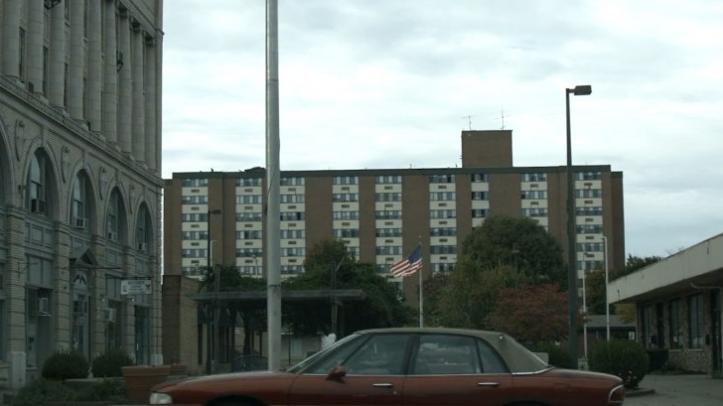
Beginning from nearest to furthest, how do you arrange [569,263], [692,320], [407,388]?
[407,388] → [569,263] → [692,320]

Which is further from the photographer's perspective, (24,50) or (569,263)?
(24,50)

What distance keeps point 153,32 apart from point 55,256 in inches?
782

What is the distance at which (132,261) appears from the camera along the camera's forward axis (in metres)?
54.0

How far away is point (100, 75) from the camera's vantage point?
50.3 m

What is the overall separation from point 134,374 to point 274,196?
24.2 feet

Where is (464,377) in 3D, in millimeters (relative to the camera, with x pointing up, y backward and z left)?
(-1885, -12452, -1109)

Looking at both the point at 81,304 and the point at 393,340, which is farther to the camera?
the point at 81,304

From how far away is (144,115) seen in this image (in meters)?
58.0

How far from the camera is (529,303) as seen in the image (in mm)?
61880

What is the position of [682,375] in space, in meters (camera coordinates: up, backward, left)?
(-6.48, -43.18, -12.04)

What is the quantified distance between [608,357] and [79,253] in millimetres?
24395

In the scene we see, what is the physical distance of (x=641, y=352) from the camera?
28356 millimetres

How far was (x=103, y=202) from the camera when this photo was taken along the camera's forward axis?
49.5m

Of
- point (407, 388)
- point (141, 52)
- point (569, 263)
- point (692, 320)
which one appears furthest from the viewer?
point (141, 52)

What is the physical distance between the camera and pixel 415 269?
2336 inches

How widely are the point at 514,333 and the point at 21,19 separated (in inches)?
1277

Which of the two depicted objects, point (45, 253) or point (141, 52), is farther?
point (141, 52)

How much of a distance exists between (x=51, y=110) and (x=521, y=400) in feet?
109

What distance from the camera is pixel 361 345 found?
12.6 metres

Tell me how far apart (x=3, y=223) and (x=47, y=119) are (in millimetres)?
5326

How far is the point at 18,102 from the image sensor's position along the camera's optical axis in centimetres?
3914

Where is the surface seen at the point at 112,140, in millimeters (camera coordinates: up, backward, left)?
(2794, -51877, 11115)
